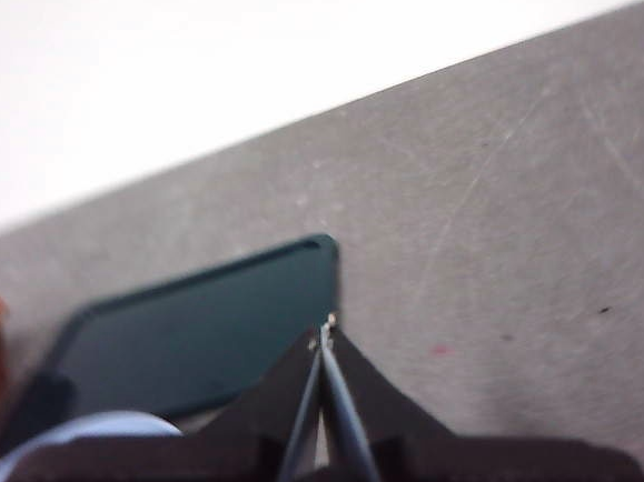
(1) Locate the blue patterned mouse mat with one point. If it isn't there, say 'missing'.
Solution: missing
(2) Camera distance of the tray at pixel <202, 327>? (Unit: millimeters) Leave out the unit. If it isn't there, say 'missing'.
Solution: 382
